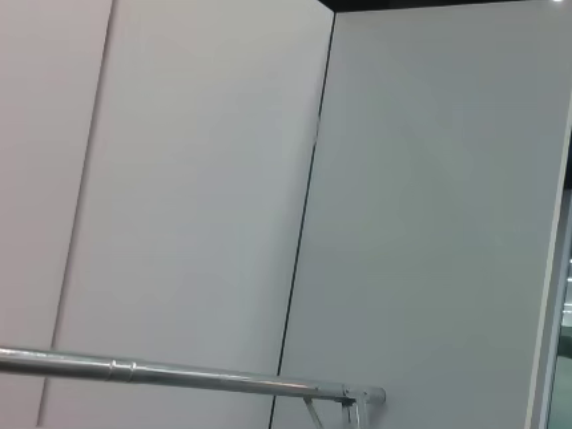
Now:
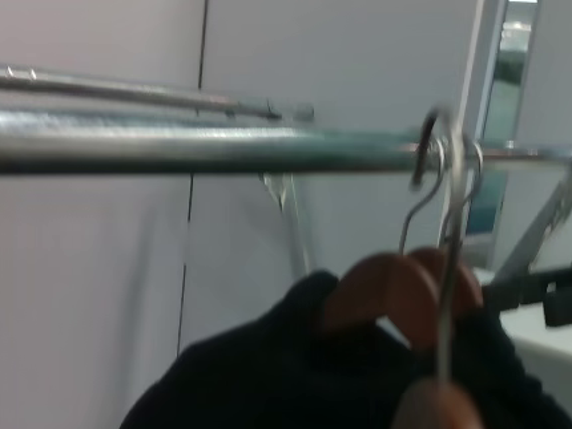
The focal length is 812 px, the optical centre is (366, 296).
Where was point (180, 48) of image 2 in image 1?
[264, 336]
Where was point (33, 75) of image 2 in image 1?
[134, 366]
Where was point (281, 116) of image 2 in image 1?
[355, 400]
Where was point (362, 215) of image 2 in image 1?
out of view
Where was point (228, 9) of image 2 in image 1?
[310, 302]
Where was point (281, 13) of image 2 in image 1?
[359, 307]
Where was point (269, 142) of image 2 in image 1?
out of view
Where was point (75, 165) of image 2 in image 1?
out of view
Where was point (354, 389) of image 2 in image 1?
out of view
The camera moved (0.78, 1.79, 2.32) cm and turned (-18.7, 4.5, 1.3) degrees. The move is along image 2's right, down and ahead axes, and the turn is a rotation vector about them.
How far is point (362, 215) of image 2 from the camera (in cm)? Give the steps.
Match in image 1: out of view, so can't triangulate
Estimated depth ≈ 105.3 cm
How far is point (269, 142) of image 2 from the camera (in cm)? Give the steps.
Match in image 1: out of view, so can't triangulate
Estimated depth ≈ 37.5 cm
